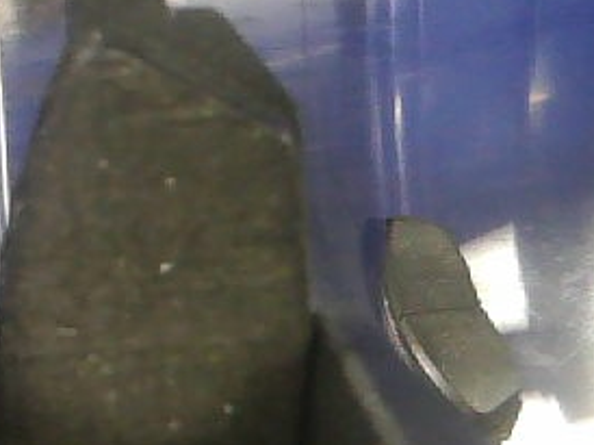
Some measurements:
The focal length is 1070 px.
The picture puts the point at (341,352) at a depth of 110 mm.
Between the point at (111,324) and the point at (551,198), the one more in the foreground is the point at (111,324).
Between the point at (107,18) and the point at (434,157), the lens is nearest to the point at (107,18).
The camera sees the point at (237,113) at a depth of 104 mm.
